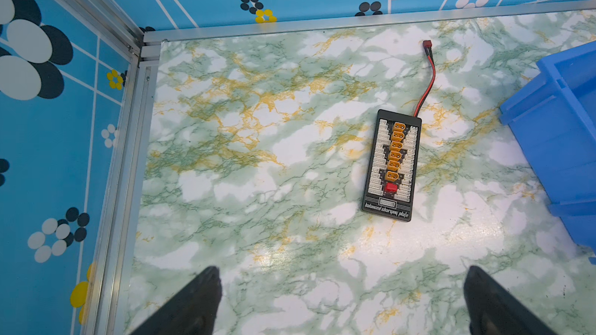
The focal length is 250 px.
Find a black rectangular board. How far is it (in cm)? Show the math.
Location: (386, 203)
Endpoints: (385, 216), (401, 113)
Span in pixels = √((401 − 385)² + (216 − 113)²) = 104 px
Actual span ≈ 14.1 cm
Depth = focal length × actual span / span in pixels = 250 × 14.1 / 104 = 33.9 cm
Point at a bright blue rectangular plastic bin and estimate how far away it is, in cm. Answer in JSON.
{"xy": [587, 162], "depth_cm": 29.3}
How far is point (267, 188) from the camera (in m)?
0.352
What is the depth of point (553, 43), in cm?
45.3
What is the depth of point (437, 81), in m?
0.416
